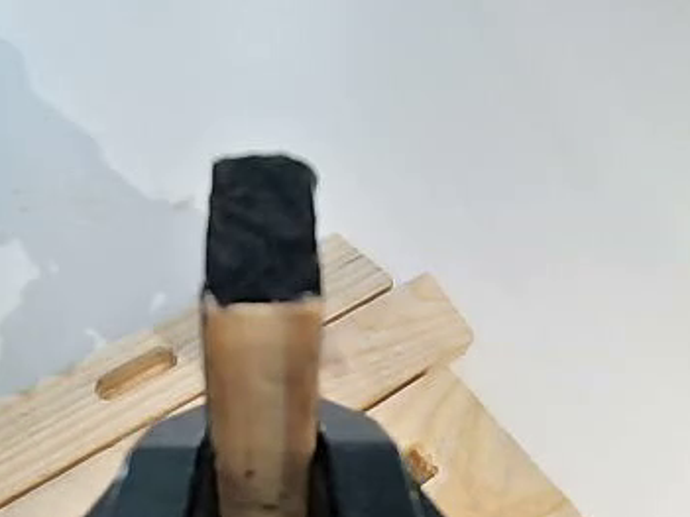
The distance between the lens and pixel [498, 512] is 8 inches.
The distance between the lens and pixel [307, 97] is 14 inches.
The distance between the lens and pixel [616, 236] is 13 inches.
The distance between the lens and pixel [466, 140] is 14 inches.
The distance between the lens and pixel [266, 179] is 3 inches.
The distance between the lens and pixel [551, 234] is 12 inches.
